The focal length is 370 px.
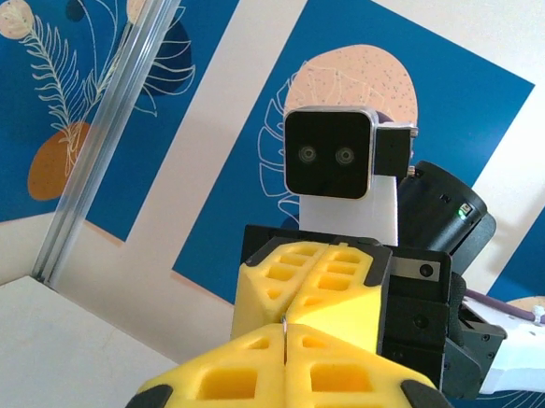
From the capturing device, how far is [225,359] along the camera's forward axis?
0.239 ft

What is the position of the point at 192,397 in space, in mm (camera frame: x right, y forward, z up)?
(-14, 62, -33)

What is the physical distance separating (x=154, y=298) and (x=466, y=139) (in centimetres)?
66.8

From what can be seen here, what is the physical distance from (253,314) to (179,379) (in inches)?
1.85

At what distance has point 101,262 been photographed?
762 mm

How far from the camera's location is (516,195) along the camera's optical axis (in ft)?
2.070

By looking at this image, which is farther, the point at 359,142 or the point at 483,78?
the point at 483,78

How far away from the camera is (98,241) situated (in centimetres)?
75.8

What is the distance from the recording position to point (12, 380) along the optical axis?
506 mm

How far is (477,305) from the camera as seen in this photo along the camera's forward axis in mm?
303

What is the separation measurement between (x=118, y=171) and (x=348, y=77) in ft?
1.564

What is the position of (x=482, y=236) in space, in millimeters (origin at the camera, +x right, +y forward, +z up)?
(147, 251, -23)

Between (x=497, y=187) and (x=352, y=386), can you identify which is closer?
(x=352, y=386)

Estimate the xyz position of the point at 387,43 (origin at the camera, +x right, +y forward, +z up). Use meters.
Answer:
(0.201, 0.637, 0.282)

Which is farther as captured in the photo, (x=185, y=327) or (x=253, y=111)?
(x=185, y=327)

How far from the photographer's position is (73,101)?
61.8 centimetres

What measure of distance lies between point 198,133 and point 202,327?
38.7cm

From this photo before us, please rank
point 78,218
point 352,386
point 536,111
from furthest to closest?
point 78,218
point 536,111
point 352,386

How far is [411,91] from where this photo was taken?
640 mm

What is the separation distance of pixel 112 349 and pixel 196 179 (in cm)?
33.8

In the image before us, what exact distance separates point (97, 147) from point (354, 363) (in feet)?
2.438

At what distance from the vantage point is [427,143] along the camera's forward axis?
2.114 feet

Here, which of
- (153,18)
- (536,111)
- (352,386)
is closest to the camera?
(352,386)
